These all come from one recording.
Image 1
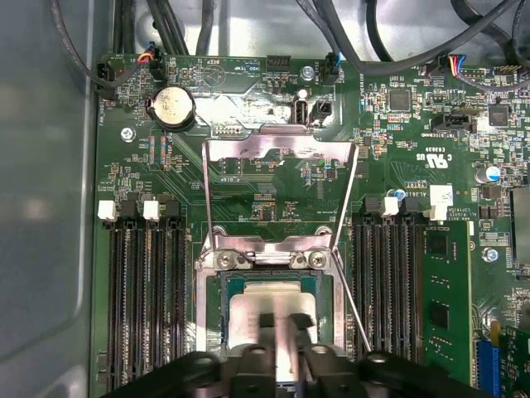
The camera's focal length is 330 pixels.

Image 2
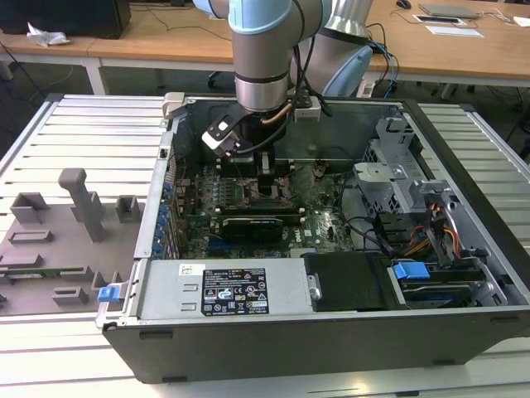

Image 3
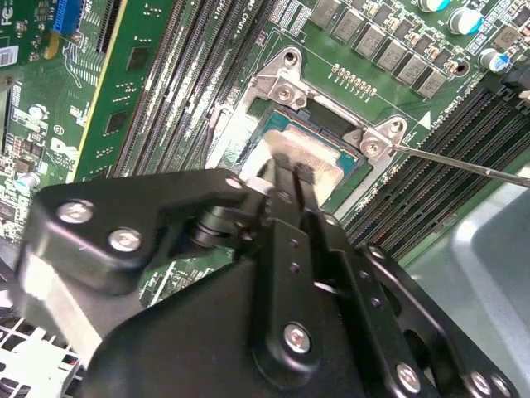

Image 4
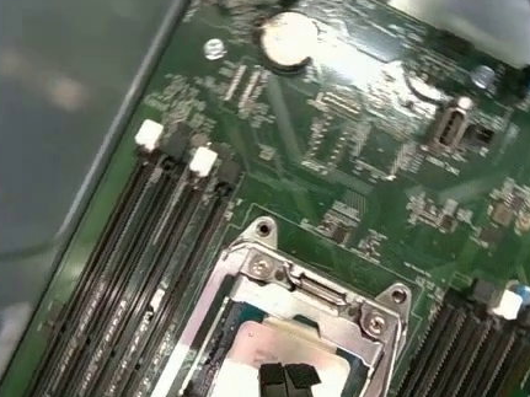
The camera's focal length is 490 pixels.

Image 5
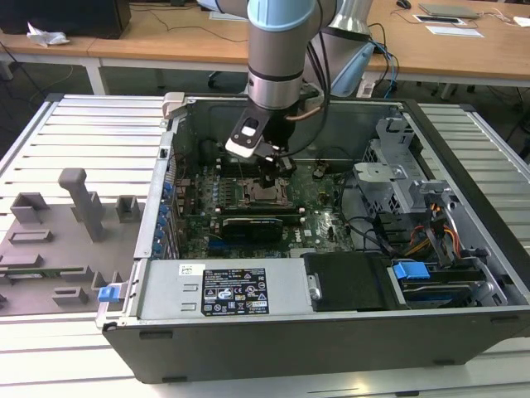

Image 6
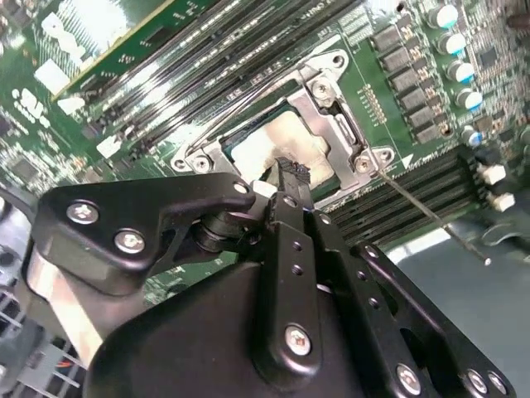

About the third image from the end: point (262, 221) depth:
18.2 cm
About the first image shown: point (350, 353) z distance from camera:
16.9 cm
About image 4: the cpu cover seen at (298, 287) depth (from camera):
17.6 cm
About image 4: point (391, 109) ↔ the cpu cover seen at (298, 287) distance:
7.4 cm
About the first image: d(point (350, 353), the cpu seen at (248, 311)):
5.9 cm
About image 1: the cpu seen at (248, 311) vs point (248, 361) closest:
point (248, 361)
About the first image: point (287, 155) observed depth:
17.4 cm
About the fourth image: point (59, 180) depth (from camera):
15.3 cm
